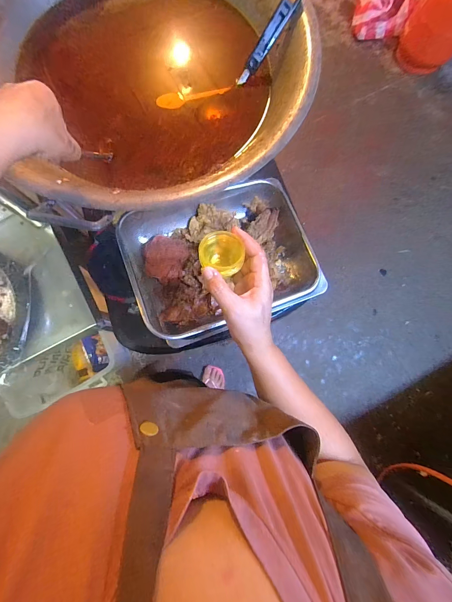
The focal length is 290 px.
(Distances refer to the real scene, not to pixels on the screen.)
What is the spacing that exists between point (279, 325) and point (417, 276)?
618mm

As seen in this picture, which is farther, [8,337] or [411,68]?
[411,68]

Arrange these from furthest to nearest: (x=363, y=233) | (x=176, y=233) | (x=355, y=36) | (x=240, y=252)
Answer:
(x=355, y=36) → (x=363, y=233) → (x=176, y=233) → (x=240, y=252)

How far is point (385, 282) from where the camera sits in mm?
1315

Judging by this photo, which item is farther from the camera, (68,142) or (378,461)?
(378,461)

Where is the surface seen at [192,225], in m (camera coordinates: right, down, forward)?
(-0.066, -0.150, 0.568)

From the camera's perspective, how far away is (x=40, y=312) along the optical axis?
50.5 centimetres

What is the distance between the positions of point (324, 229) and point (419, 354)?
0.795m

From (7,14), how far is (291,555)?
80.5cm

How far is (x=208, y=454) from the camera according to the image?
0.245 meters

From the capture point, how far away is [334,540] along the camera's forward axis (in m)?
0.199

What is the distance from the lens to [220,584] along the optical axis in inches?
6.35

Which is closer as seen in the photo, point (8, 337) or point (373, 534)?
point (373, 534)

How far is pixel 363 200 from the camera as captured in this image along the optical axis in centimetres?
143.8

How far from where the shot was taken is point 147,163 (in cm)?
47.0

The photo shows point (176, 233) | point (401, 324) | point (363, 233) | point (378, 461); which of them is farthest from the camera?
point (363, 233)

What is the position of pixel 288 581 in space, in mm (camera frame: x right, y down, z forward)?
(36, 165, 168)

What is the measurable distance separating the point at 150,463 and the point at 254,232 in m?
0.459

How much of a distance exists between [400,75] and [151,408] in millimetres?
2479

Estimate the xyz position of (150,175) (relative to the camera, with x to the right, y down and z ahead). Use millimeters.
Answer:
(-123, -206, 468)

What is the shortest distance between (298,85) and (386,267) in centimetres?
112.2

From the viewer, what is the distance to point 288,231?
61.4cm

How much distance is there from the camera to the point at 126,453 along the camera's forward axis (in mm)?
217
